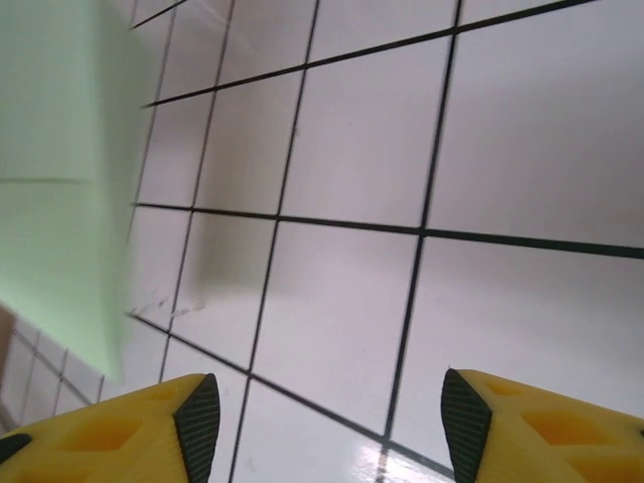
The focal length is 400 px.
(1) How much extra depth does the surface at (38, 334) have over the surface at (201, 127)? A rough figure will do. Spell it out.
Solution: One hundred eighty-one millimetres.
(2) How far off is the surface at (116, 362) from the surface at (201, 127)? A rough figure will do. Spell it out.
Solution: One hundred ninety-nine millimetres.
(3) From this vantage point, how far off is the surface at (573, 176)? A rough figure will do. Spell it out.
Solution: One hundred fifty-three millimetres.
